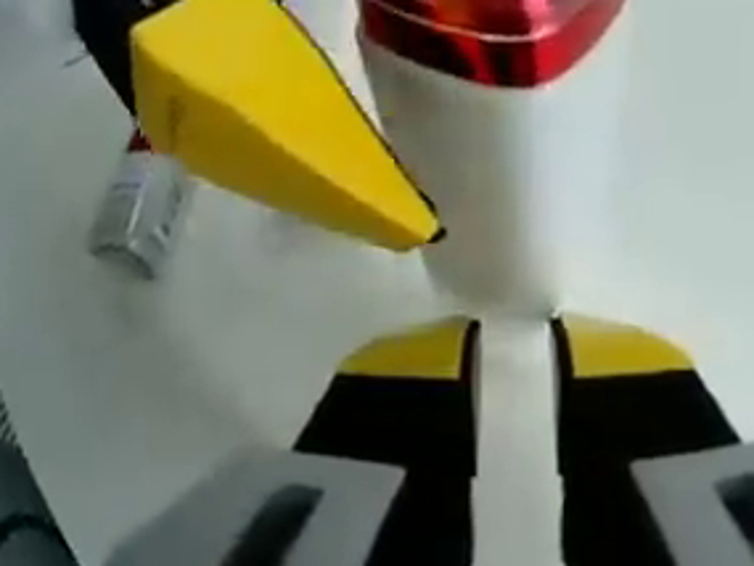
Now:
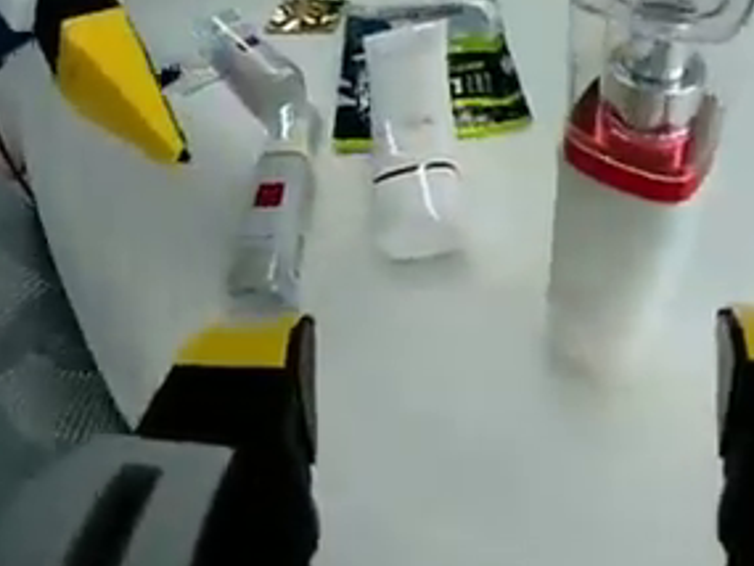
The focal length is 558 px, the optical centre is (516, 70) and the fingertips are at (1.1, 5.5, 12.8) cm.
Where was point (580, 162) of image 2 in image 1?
[390, 36]
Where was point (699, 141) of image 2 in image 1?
out of view
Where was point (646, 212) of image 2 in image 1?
[499, 107]
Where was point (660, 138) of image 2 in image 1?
out of view
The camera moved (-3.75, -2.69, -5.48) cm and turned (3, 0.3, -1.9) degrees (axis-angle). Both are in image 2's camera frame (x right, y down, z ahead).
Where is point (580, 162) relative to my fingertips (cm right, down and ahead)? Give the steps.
In image 1: (390, 36)
Lens distortion: small
Corrected for the turn = (390, 36) rotated by (-3, -0.3, 1.9) degrees = (388, 61)
Disparity in x = 388 - 580 = -192 px
Pixels from centre = 388 - 516 = -128 px
Depth = (focal length · move right - pixels from centre · move ahead) / disparity = (558 · (-3.75) - (-128) · (-5.48)) / (-192) = (-2092.5 - 701.44) / (-192) = -2793.94 / (-192) = 14.6 cm
Right of the camera = (x - centre x) · depth / focal length = (580 - 516) · 14.6 / 558 = 1.7 cm
Down from the camera = (y - centre y) · depth / focal length = (162 - 70) · 14.6 / 558 = 2.4 cm
Offset = (right, down, depth) - fingertips = (1.7, 2.4, 14.6) - (1.1, 5.5, 12.8) = (0.6, -3.1, 1.8) cm
Between the fingers? no
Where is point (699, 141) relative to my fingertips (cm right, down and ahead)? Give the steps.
In image 1: out of view, so can't triangulate
Depth ≈ 13.4 cm
Right of the camera ≈ 4.6 cm
Down from the camera ≈ 1.8 cm
Offset = (right, down, depth) - fingertips = (4.6, 1.8, 13.4) - (1.1, 5.5, 12.8) = (3.5, -3.7, 0.6) cm
Between the fingers? no
